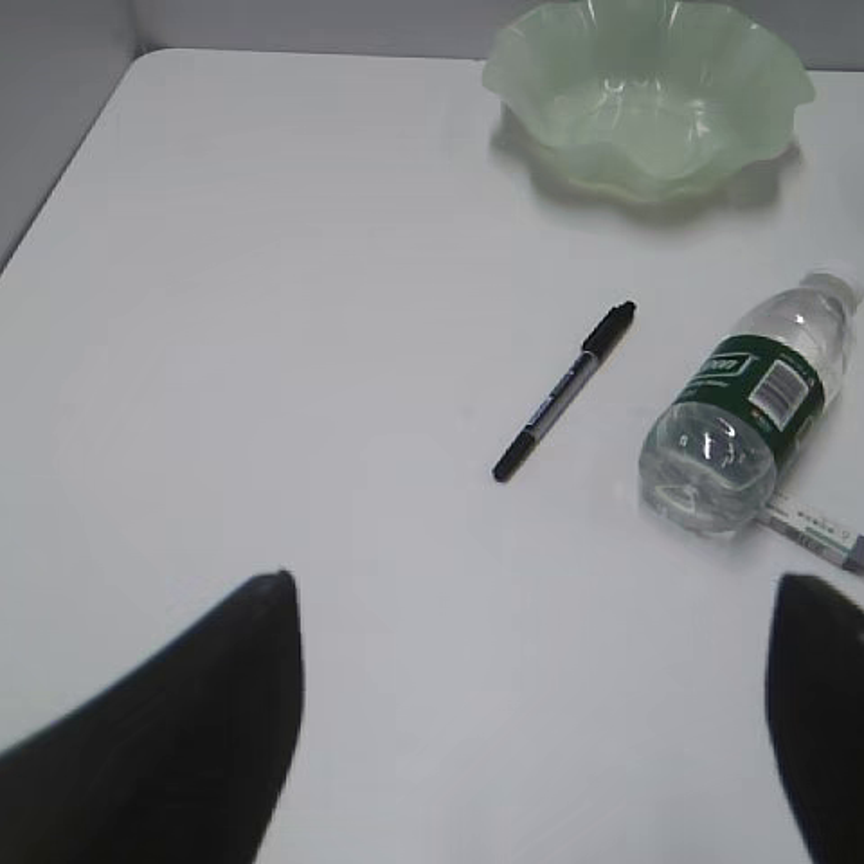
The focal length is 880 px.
Where does the bottle sit laterally compared with the fingertips? (in inches) Count left as positive. -> -3.8
is the pen on the gripper's right side -> Yep.
how far ahead along the gripper direction is the pen
(in inches) -> 12.7
